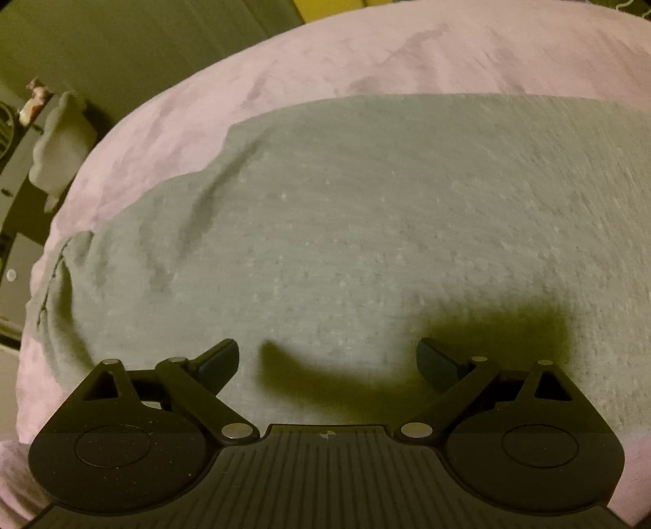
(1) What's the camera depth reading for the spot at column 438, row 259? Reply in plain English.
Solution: Approximately 158 mm.
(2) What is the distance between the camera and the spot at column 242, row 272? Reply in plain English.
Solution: It's 194 mm away.
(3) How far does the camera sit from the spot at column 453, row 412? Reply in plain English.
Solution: Close to 66 mm.
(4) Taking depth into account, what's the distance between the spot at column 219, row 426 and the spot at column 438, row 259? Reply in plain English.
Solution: It comes to 136 mm.
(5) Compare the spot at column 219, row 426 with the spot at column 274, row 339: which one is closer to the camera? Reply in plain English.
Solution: the spot at column 219, row 426
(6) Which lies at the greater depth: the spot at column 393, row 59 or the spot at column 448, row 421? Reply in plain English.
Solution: the spot at column 393, row 59
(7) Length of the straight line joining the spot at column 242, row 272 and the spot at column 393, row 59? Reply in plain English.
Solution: 292 mm
